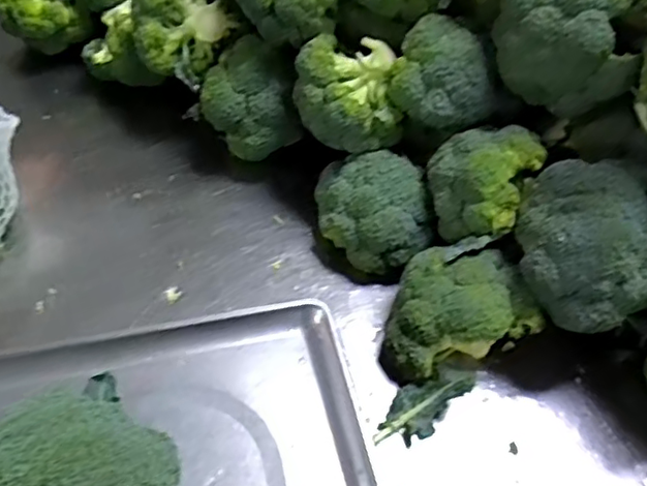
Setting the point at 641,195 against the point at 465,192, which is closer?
the point at 641,195

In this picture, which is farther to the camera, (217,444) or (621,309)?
(621,309)

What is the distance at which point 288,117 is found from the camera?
668mm

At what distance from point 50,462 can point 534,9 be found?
1.529 feet

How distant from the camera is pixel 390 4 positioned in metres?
0.590

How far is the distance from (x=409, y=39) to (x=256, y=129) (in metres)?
0.180

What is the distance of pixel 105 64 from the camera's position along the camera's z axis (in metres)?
0.732

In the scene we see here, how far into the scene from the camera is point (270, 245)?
650 millimetres

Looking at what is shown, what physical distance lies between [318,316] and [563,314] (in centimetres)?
20.0

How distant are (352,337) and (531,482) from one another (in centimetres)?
19.6

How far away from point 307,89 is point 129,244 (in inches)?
9.40

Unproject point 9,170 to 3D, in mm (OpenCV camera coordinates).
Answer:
(-304, -71, 614)

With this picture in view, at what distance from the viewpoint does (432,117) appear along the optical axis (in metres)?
0.582

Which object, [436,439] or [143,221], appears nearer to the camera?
[436,439]

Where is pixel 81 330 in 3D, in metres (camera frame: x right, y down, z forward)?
(-0.223, 0.080, 0.583)

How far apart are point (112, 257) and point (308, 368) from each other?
282 mm

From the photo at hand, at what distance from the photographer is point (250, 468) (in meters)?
0.410

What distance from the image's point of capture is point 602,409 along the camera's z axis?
1.881ft

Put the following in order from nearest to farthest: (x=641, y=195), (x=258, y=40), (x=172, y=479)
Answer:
(x=172, y=479)
(x=641, y=195)
(x=258, y=40)

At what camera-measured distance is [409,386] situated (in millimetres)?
556

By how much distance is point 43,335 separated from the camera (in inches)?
22.63

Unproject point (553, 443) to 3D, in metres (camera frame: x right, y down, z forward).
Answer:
(0.198, 0.172, 0.544)

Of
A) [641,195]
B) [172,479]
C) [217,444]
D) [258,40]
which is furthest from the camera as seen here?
[258,40]
